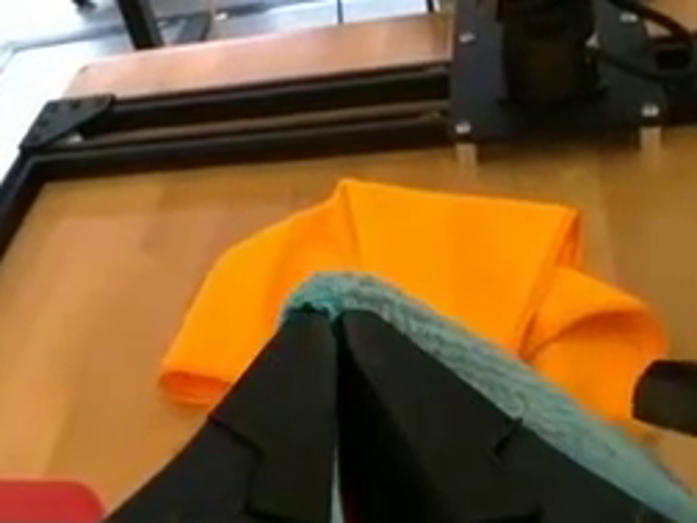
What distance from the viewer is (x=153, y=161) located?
2.062 ft

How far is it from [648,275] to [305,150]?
23.7 centimetres

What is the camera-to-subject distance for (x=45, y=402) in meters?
0.487

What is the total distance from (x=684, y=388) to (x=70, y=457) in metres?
0.299

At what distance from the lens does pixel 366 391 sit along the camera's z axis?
8.6 centimetres

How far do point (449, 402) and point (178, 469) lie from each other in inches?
1.00

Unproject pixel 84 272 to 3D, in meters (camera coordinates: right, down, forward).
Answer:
(-0.170, 0.007, 0.564)

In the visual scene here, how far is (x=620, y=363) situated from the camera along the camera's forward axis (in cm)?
42.4

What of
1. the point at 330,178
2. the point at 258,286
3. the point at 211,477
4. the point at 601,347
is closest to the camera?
the point at 211,477

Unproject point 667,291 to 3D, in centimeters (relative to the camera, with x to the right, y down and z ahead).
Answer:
(15.8, 1.4, 46.7)

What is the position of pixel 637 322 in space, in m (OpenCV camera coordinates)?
(0.132, 0.027, 0.432)

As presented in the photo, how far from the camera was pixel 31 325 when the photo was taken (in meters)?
0.535

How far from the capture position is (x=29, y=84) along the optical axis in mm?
2663

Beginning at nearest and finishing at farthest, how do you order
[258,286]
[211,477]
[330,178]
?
[211,477] → [258,286] → [330,178]

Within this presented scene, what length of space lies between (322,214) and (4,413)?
0.703 ft

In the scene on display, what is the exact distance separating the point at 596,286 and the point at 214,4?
253.9cm

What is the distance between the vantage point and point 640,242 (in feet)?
1.626

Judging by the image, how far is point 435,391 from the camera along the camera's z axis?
3.27 inches

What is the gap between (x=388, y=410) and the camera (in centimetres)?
8.0

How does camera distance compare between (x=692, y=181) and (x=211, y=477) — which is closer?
(x=211, y=477)

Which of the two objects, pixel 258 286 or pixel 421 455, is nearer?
pixel 421 455

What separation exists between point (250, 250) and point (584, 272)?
18.4 centimetres

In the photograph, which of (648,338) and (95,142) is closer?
(648,338)
